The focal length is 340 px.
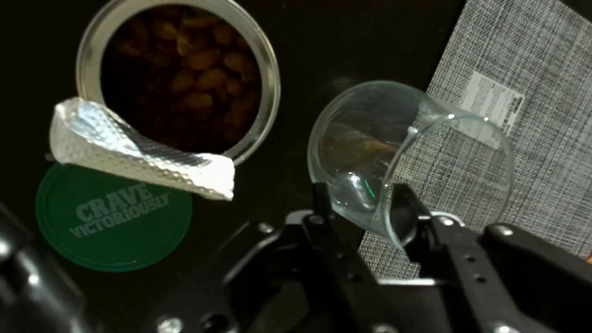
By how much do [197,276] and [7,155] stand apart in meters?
0.17

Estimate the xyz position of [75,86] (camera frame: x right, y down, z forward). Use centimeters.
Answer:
(-12.6, -4.6, 19.1)

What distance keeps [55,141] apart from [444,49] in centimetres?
24.4

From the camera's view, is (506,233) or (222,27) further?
(222,27)

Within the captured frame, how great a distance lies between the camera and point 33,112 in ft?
0.62

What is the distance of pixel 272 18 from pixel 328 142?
0.09 metres

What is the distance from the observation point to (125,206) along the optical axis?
8.51 inches

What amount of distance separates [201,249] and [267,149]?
3.33 inches

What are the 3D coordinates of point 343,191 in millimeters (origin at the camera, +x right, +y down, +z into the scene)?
(25, 13, 187)

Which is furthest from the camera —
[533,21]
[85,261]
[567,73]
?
[567,73]

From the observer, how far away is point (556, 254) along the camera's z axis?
107mm

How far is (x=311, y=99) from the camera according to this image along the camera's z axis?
23.2 centimetres

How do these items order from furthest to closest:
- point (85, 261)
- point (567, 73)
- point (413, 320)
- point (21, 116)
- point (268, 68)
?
1. point (567, 73)
2. point (85, 261)
3. point (21, 116)
4. point (268, 68)
5. point (413, 320)

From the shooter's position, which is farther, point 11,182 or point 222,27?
point 11,182

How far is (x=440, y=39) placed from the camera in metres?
0.25

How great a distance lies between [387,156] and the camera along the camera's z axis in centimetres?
15.6

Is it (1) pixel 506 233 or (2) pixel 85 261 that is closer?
(1) pixel 506 233

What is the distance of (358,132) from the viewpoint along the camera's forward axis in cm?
18.3

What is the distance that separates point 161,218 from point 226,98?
3.83 inches

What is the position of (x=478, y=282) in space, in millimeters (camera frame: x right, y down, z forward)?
(46, 29, 87)

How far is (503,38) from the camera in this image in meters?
0.26

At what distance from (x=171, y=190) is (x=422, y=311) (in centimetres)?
17.9

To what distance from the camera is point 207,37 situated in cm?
16.4
